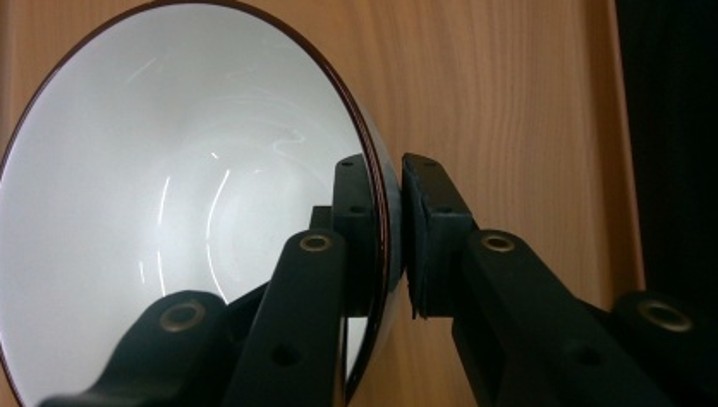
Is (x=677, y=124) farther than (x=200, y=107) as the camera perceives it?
Yes

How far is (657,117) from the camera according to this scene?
16.5 centimetres

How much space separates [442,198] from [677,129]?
0.149 meters

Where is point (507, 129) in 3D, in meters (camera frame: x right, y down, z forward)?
(0.061, -0.030, 0.153)

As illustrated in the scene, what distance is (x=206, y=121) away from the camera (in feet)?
0.458

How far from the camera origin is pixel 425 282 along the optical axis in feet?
0.272

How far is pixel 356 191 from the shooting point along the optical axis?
9.2 centimetres

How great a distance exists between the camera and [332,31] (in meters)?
0.162

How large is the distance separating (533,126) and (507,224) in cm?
4.2

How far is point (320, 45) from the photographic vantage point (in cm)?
16.1

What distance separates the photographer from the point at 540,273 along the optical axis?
0.214 feet

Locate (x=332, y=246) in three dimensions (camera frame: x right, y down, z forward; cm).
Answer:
(-0.5, 0.9, 7.4)

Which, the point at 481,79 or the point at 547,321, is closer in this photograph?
the point at 547,321

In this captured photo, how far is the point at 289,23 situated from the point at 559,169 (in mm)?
130

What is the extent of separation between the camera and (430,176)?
99 millimetres

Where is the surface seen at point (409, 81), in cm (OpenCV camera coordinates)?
(2.1, -5.2, 15.8)

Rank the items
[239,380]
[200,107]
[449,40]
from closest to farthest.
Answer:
[239,380], [200,107], [449,40]

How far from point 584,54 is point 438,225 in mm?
126

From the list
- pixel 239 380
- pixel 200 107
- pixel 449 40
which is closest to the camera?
pixel 239 380

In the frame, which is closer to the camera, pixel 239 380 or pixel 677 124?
pixel 239 380

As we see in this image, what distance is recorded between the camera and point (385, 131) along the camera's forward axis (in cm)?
15.6

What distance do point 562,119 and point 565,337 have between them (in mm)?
126
